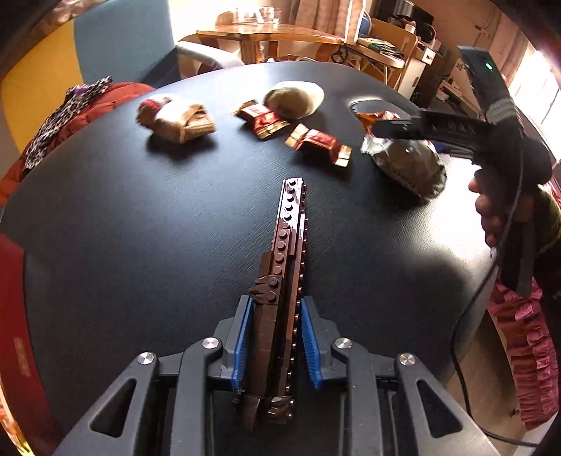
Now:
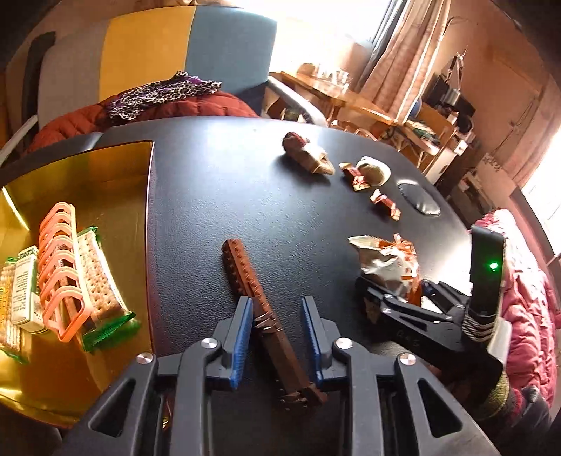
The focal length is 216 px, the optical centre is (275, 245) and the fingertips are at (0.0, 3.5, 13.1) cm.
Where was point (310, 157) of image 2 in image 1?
[166, 123]
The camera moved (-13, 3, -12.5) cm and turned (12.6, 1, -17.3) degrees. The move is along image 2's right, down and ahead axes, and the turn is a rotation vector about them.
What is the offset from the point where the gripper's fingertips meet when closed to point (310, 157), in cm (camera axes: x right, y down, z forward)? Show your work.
In image 1: (166, 123)
Lens distortion: too large to triangulate
Estimated depth ≈ 31.6 cm
Right of the camera ≈ 5.5 cm
Down from the camera ≈ -13.7 cm
Offset = (right, down, depth) − fingertips = (5.5, -13.7, 31.6) − (0.0, 3.5, 13.1) = (5.5, -17.2, 18.5) cm
Between the fingers? no
